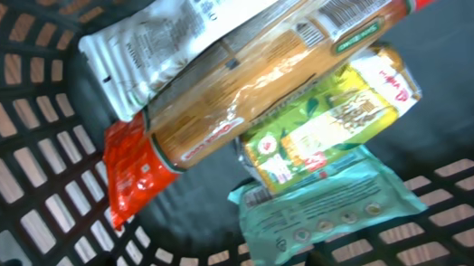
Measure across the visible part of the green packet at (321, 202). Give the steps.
True size ≈ 13.1 cm
Edges: (243, 235), (394, 173)
Apparent size = √((394 − 243)² + (235 − 173)²) = 163 px
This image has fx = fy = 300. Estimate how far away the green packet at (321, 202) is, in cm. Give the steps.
Depth = focal length × true size / apparent size = 300 × 13.1 / 163 = 24.1 cm
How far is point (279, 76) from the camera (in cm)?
19.4
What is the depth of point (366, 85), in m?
0.21
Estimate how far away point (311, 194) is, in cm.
24.2
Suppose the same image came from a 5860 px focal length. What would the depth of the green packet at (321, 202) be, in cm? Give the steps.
Depth = focal length × true size / apparent size = 5860 × 13.1 / 163 = 471.0 cm
